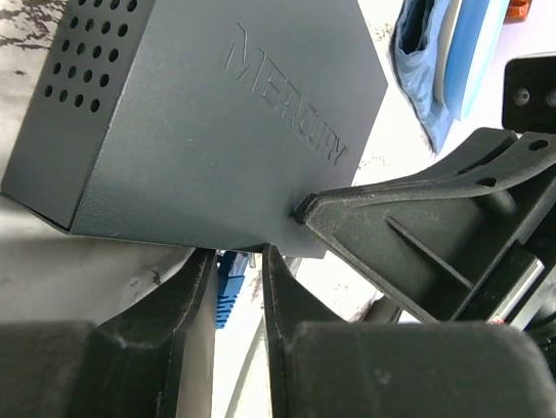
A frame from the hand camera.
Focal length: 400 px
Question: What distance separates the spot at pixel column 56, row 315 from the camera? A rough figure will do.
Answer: Around 10 cm

